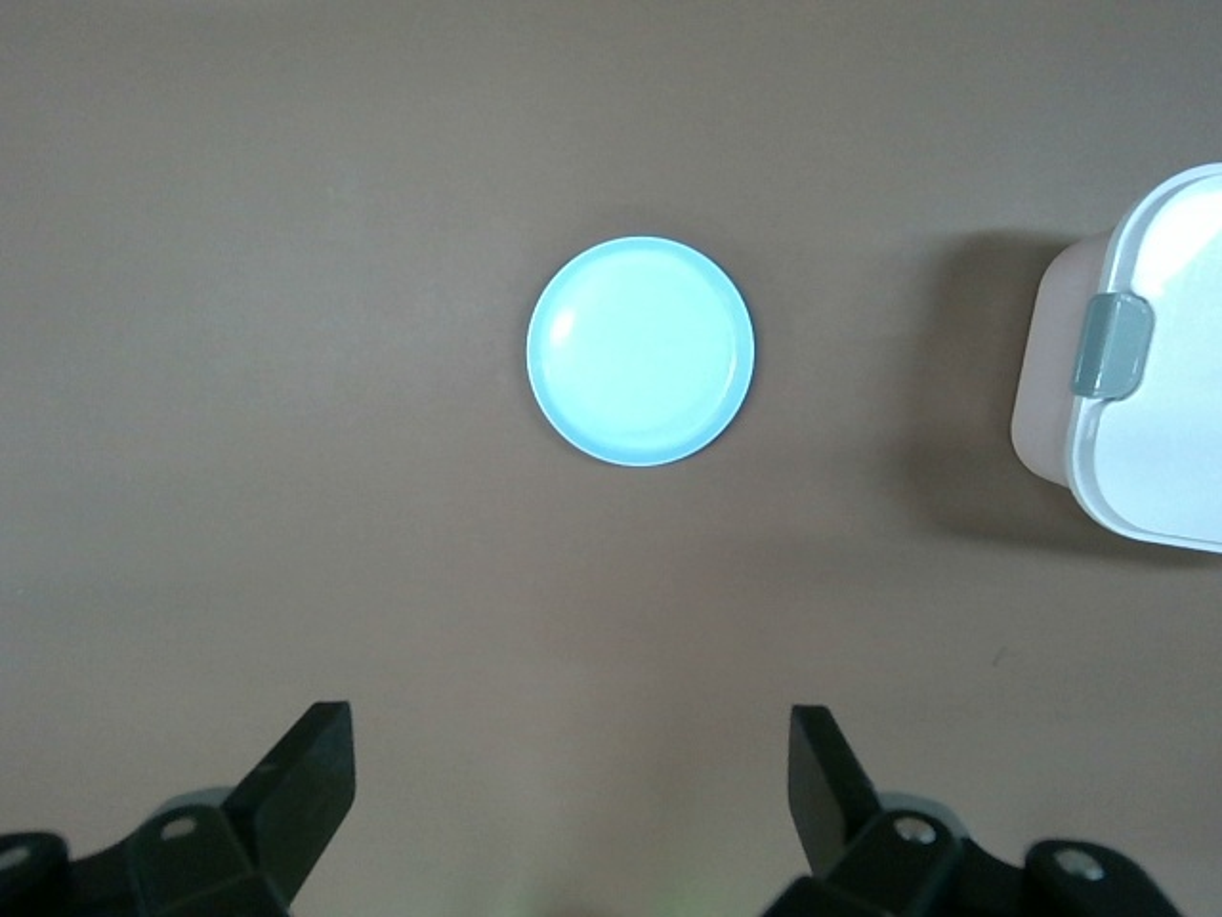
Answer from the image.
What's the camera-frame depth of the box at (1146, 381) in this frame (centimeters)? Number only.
46.3
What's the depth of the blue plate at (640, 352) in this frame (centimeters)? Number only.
61.8
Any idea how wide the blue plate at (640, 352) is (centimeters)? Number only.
18.9
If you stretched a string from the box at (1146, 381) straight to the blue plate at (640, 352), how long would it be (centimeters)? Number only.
35.3
